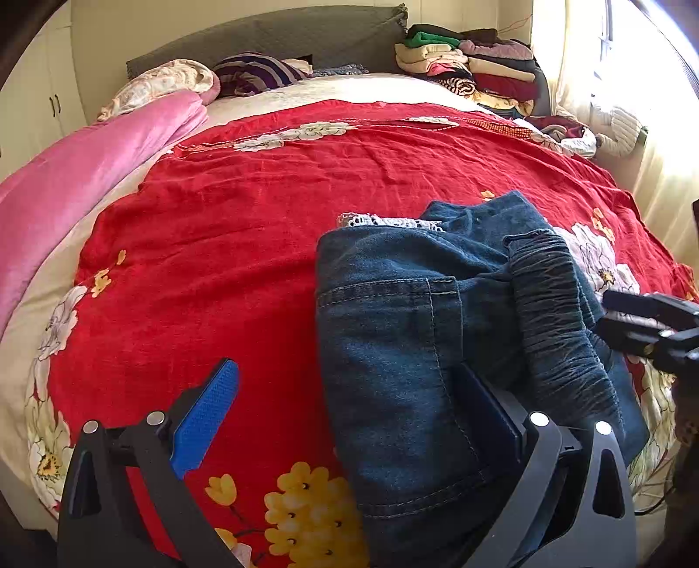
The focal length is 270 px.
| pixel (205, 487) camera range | 95 millimetres |
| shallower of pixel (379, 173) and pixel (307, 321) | Pixel (307, 321) |
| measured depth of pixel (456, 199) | 238 millimetres |
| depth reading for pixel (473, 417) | 84 millimetres |
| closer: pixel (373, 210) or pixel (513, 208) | Pixel (513, 208) |
